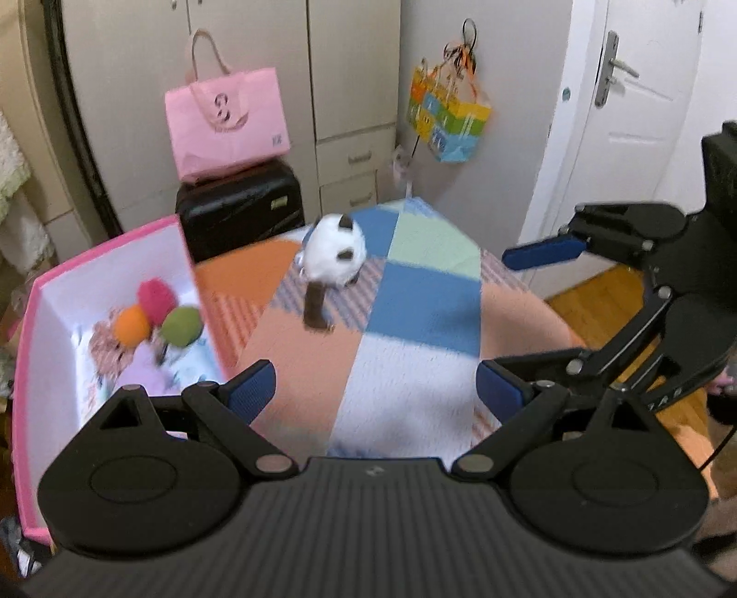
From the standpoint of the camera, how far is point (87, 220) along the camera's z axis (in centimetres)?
86.4

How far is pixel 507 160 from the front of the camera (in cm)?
83.5

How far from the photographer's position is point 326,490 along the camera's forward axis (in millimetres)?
51

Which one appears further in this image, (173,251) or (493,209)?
(493,209)

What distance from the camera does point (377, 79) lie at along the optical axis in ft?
3.44

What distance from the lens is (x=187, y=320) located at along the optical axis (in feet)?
1.06

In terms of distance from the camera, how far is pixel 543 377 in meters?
0.14

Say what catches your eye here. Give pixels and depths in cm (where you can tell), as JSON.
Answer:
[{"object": "pink tote bag", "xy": [226, 120], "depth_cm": 76.3}, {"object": "purple plush", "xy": [142, 379]}, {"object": "patchwork blanket", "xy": [406, 368], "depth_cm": 32.9}, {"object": "white door", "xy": [635, 115], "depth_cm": 74.2}, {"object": "pink box", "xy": [25, 368]}, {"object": "black suitcase", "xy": [240, 207], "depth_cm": 83.3}]

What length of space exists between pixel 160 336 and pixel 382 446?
250mm

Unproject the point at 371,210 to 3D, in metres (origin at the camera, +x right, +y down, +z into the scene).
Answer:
(-0.002, -0.113, 0.525)

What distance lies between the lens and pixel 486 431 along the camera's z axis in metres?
0.28

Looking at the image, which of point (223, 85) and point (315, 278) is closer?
point (315, 278)

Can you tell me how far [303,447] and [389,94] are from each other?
1189 millimetres

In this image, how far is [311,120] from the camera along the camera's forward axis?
102.1 centimetres

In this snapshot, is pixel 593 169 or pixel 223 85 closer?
pixel 223 85

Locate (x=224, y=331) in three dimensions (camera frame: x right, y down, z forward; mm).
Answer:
(-163, 53, 353)

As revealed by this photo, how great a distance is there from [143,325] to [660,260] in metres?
0.42

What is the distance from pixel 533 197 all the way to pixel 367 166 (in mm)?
679
